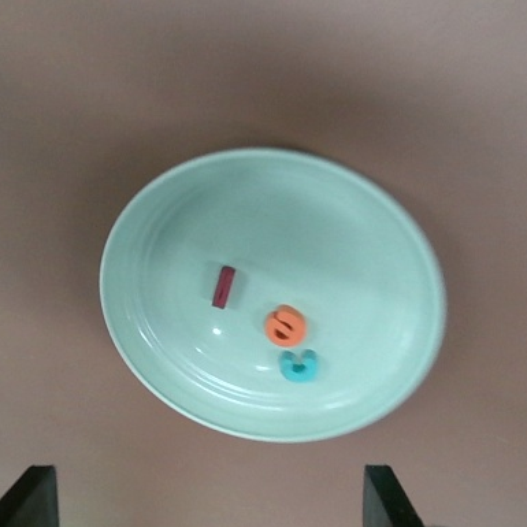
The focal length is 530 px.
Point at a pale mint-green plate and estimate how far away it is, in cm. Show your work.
Position in the image: (315, 240)
Endpoints: (101, 294), (444, 294)
Size in the image = 444 - 101 = 343 px
Physical size ≈ 19.5 cm
Depth = focal length · physical size / size in the image = 530 · 19.5 / 343 = 30.1 cm
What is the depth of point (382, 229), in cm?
28.6
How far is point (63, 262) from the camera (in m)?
0.341
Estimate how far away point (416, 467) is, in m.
0.384
